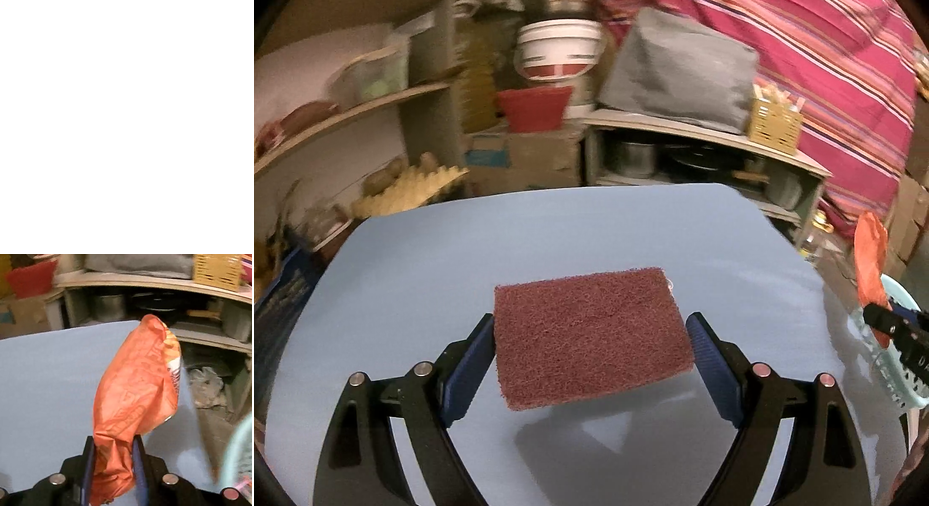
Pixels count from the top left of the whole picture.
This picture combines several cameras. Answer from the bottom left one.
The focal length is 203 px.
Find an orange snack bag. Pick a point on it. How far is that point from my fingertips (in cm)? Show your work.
Where the fingertips would meet: at (114, 443), depth ~ 12.9 cm
Orange snack bag: at (138, 390), depth ~ 13.2 cm
Ahead = object depth - fingertip depth = 13.2 - 12.9 = 0.3 cm
Right of the fingertips ~ 1.6 cm
Down from the fingertips ~ -3.5 cm
Distance = sqrt(ahead**2 + right**2 + down**2) = sqrt(0.3**2 + 1.6**2 + (-3.5)**2) = 3.9 cm
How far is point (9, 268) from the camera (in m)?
0.780
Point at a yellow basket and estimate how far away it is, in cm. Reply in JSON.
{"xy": [217, 262], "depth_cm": 47.9}
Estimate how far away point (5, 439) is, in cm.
22.4
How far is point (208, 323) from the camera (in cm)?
73.7
